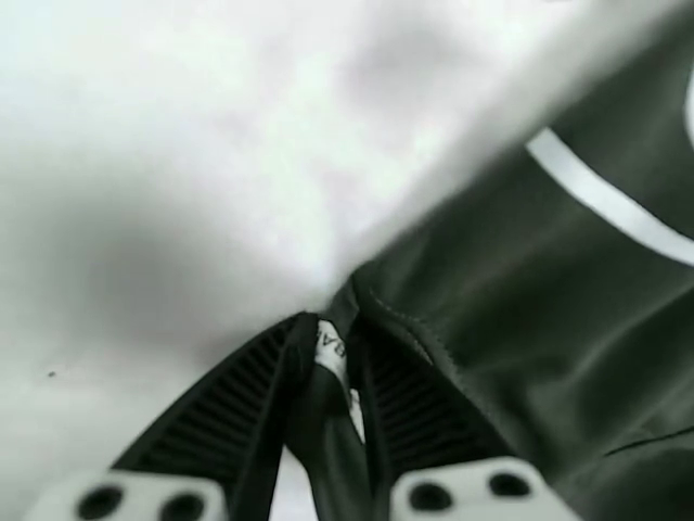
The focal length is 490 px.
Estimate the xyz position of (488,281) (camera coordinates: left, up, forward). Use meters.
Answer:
(-0.040, -0.006, 0.139)

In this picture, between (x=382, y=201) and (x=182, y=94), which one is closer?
(x=182, y=94)

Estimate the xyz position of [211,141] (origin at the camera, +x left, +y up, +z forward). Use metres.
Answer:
(0.030, 0.026, 0.109)

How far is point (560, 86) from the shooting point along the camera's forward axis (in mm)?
122

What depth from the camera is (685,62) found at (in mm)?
117

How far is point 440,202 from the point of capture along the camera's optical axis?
5.20 inches

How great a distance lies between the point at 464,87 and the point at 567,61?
26 mm

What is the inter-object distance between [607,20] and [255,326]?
0.12 metres

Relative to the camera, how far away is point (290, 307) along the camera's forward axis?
14.0 cm

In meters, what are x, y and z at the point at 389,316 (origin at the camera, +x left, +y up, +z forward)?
(-0.012, -0.015, 0.133)

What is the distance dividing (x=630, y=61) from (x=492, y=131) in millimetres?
37

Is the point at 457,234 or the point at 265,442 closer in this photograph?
the point at 265,442

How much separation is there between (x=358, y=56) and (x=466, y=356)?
93 millimetres

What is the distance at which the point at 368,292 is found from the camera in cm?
13.4

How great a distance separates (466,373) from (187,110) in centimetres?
11.0

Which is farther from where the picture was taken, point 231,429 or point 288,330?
point 288,330

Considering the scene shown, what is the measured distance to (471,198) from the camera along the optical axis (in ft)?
0.43

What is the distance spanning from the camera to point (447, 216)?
132 mm

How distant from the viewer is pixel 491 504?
0.235 ft

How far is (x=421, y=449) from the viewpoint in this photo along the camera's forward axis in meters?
0.09
